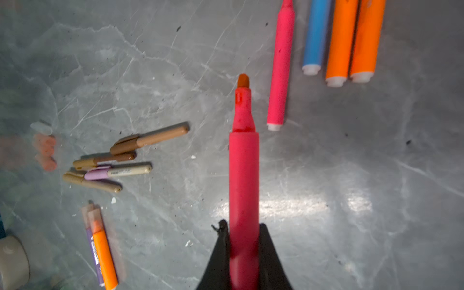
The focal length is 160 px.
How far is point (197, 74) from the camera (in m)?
0.188
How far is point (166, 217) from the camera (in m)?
0.228
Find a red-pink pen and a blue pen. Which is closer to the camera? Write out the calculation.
Red-pink pen: pixel (243, 137), depth ≈ 7.4 cm
Blue pen: pixel (318, 23), depth ≈ 13.2 cm
Compare the depths: 7.4 < 13.2
Closer: red-pink pen
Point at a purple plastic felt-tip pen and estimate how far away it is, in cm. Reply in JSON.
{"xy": [87, 208], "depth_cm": 27.8}
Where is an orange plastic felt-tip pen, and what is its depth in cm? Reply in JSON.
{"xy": [369, 20], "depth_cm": 11.8}
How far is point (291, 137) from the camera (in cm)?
16.0
